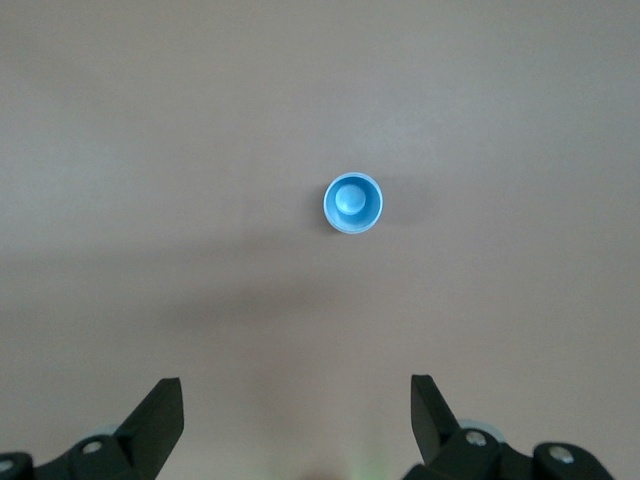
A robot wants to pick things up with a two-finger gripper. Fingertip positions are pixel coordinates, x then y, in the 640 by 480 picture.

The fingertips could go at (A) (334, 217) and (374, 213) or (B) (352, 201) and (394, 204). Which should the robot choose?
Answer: B

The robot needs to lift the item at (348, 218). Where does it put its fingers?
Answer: [[324, 220], [383, 210]]

